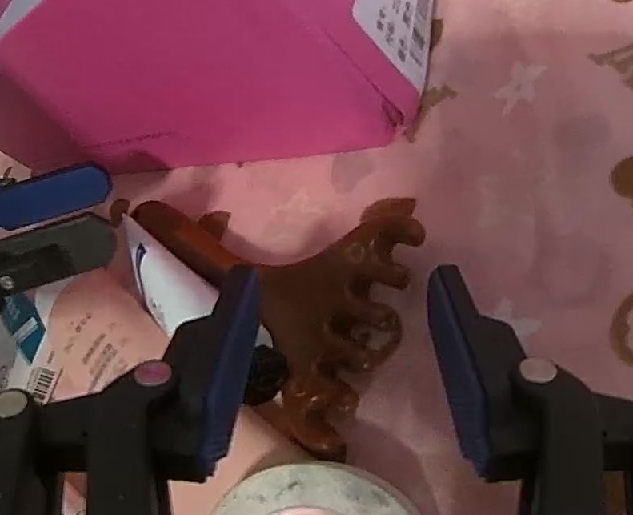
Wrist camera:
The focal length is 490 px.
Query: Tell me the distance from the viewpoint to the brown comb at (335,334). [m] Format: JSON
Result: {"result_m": 0.130}
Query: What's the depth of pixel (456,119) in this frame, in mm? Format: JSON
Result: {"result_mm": 132}
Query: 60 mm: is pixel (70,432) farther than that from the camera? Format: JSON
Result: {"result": true}
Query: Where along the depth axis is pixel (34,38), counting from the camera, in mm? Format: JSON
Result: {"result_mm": 128}
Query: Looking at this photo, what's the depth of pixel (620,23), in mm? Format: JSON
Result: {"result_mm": 109}
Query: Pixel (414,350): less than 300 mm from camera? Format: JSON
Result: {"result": true}
